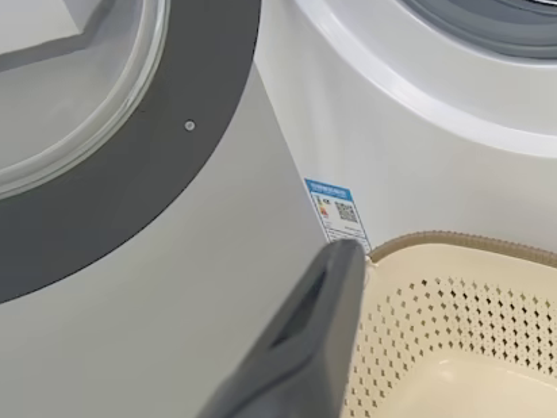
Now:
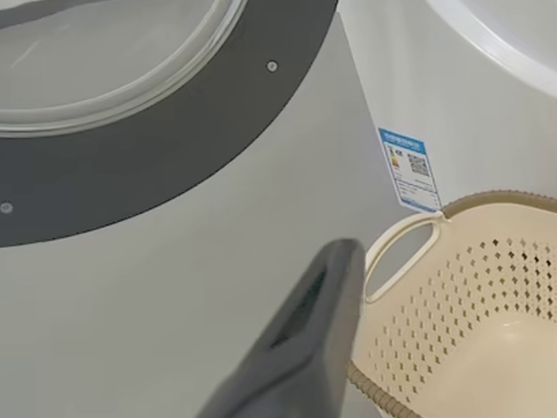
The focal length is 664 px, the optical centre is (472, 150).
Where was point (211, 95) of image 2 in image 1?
[129, 157]
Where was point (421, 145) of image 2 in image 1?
[347, 193]
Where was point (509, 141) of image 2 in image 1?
[431, 183]
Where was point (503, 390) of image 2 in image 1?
out of view
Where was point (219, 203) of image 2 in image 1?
[147, 266]
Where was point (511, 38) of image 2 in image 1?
[425, 85]
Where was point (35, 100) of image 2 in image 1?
out of view
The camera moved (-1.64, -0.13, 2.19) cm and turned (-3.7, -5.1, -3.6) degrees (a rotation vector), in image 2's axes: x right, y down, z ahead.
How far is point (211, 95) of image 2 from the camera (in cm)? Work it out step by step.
Same point in image 1: (129, 157)
Lens distortion: small
With the camera's turn undone = (129, 157) rotated by (3.7, 5.1, 3.6) degrees = (202, 96)
Parallax in x = 202 - 211 = -9 px, too small to triangulate
Estimated depth ≈ 46.8 cm
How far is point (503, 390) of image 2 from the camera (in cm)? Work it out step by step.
Same point in image 1: out of view, so can't triangulate
Estimated depth ≈ 56.8 cm
